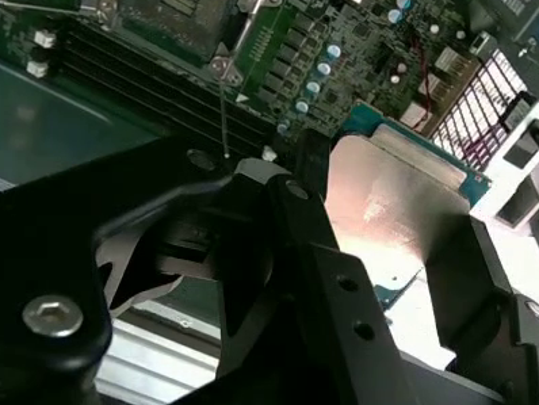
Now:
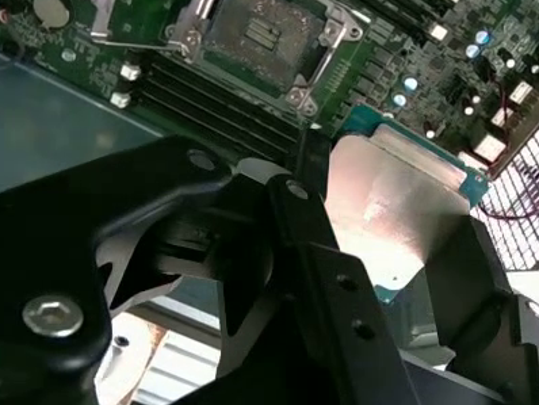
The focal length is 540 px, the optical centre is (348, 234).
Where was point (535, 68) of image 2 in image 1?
[460, 33]
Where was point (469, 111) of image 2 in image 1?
[395, 80]
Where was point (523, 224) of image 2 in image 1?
hidden
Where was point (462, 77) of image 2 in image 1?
[388, 45]
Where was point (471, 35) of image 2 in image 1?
[393, 0]
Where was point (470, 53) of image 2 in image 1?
[393, 18]
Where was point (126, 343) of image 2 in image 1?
hidden
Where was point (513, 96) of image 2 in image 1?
[439, 63]
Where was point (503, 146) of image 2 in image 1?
[424, 112]
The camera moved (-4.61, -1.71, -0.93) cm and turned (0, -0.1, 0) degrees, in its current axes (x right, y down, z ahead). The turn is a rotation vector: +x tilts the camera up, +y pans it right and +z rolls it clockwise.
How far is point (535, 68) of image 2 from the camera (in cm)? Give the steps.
Match in image 1: (460, 33)
Lens distortion: small
Without the rotation = (460, 33) rotated by (0, 0.1, 0) degrees = (461, 33)
Shift in x = 461 - 535 = -74 px
Pixels from centre = 461 - 348 = 113 px
Depth = (focal length * move right - pixels from centre * move ahead) / shift = (540 * (-4.61) - 113 * (-0.93)) / (-74) = (-2489.4 - (-105.09)) / (-74) = -2384.31 / (-74) = 32.2 cm
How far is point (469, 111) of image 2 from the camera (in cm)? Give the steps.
Match in image 1: (395, 80)
Lens distortion: small
Without the rotation = (395, 80) rotated by (0, 0.1, 0) degrees = (396, 80)
Shift in x = 396 - 469 = -73 px
Pixels from centre = 396 - 348 = 48 px
Depth = (focal length * move right - pixels from centre * move ahead) / shift = (540 * (-4.61) - 48 * (-0.93)) / (-73) = (-2489.4 - (-44.64)) / (-73) = -2444.76 / (-73) = 33.5 cm
